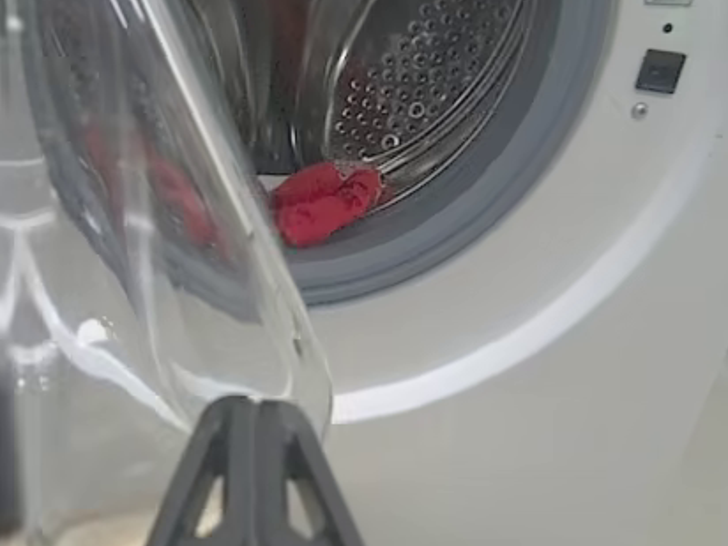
> Less than 40 centimeters between the lens and point (290, 80)?
No.
> Tell me how far into the scene point (419, 343) sits, measured from the camera.
51.8 centimeters.
> Check whether the distance from the camera to point (322, 202) is below 40 centimeters.
No.
> Camera distance of point (371, 295)?
50.3 centimeters.
